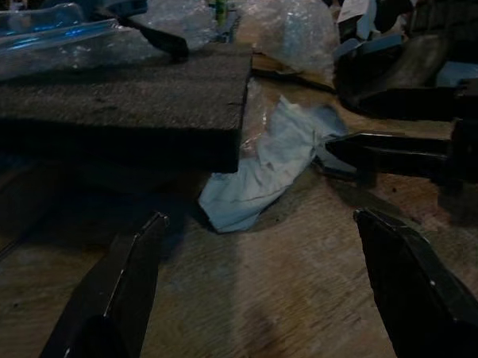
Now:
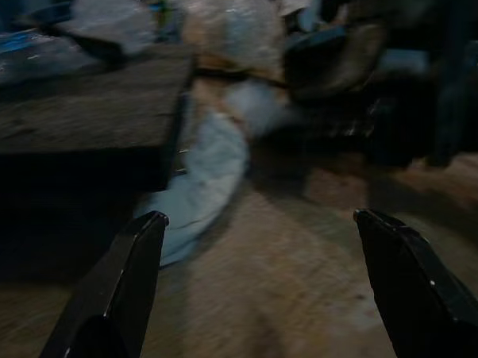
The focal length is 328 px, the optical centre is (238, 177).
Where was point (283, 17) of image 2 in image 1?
[338, 24]
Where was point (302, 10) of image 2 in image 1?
[361, 17]
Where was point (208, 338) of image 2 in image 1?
[255, 321]
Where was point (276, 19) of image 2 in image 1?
[332, 25]
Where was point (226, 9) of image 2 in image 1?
[284, 13]
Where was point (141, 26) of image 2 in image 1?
[204, 24]
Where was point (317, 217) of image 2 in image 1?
hidden
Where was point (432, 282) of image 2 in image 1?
on the gripper
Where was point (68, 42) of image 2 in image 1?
[139, 34]
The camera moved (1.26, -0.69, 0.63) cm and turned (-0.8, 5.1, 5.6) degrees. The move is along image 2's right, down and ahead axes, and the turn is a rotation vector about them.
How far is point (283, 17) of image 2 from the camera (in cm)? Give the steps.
Same point in image 1: (338, 24)
Lens distortion: small
Without the rotation = (338, 24) rotated by (0.8, -5.1, -5.6) degrees = (292, 14)
Shift in x = 292 - 283 = 9 px, too small to triangulate
Depth: about 37.2 cm
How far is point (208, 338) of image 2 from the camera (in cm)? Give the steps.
Same point in image 1: (255, 321)
Lens distortion: small
Without the rotation = (255, 321) rotated by (0.8, -5.1, -5.6) degrees = (239, 314)
Shift in x = 239 - 208 = 31 px
Pixels from centre = 239 - 238 = 1 px
Depth = (focal length * move right - pixels from centre * move ahead) / shift = (328 * 1.26 - 1 * 0.63) / 31 = (413.28 - 0.63) / 31 = 412.65 / 31 = 13.3 cm
